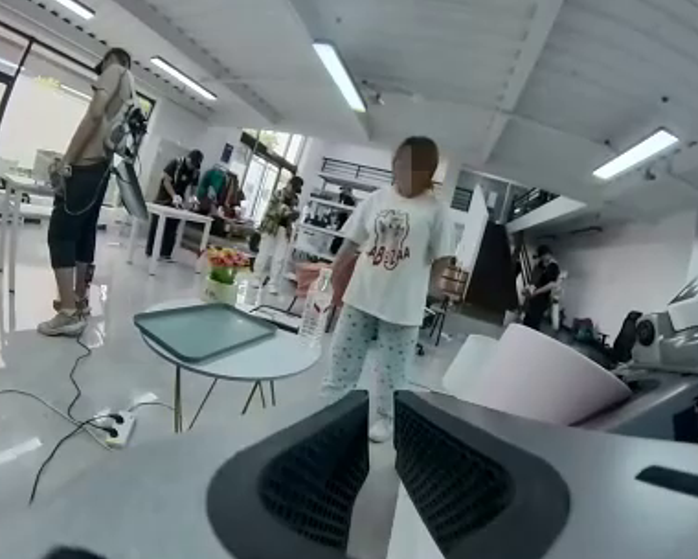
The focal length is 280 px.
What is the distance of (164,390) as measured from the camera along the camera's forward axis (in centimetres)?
129.8

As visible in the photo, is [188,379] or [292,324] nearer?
[292,324]

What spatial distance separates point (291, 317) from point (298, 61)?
10.615 ft

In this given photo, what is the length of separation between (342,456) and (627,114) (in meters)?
3.364

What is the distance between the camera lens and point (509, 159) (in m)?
3.351

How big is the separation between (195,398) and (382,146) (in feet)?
13.714

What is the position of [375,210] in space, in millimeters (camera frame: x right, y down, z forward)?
(128, -341, 1343)

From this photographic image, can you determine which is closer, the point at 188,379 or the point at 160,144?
the point at 188,379

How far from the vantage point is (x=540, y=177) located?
3351 millimetres

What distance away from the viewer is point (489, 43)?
1.631 metres

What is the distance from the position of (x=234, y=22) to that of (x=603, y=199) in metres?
5.526

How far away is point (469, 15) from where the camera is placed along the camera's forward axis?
143.6 centimetres

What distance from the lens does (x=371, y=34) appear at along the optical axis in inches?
78.68

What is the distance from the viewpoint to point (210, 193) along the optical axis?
5.146m

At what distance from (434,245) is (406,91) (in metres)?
2.413

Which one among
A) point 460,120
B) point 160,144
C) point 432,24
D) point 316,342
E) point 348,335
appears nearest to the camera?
point 316,342

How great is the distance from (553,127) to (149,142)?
591.4 centimetres

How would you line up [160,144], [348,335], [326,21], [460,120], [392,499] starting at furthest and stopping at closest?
[160,144], [460,120], [326,21], [348,335], [392,499]

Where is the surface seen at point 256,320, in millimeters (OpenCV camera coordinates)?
(-285, 128, 848)

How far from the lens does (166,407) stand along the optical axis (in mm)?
1192

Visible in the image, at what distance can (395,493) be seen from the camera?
1.064 metres

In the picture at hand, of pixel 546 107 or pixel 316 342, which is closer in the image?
pixel 316 342

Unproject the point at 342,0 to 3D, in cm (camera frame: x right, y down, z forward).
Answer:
(-12.9, -226.3, 167.1)
